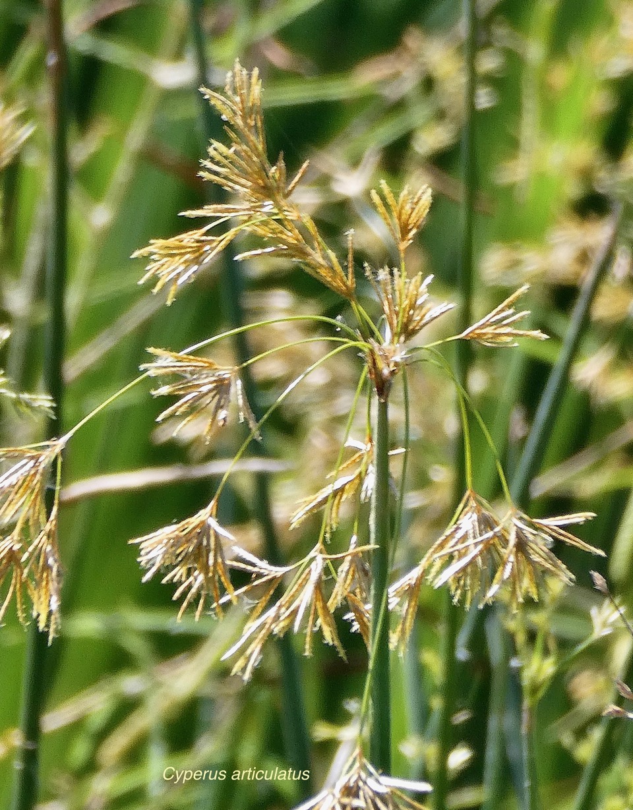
Question: Could you tell me the width of the cluster of golden spikes near x=251, y=204, in cm?
Answer: About 3.3 centimeters

Question: What's the z-distance of the flower cluster near x=488, y=558 from the camera, in cm?
Answer: About 30.0 centimeters

Question: If I'm looking through this camera, how far away is the dark green reed stem near x=381, y=600, in cm?
Answer: About 28.9 centimeters

Question: Estimate the real-world distance between the straw-colored floret near x=199, y=391 and the flower cluster near x=488, y=558. [cm]
Answer: About 6.7 centimeters

Question: For this image, determine the depth of the straw-colored floret near x=199, y=391. [cm]
Answer: About 29.3 centimeters

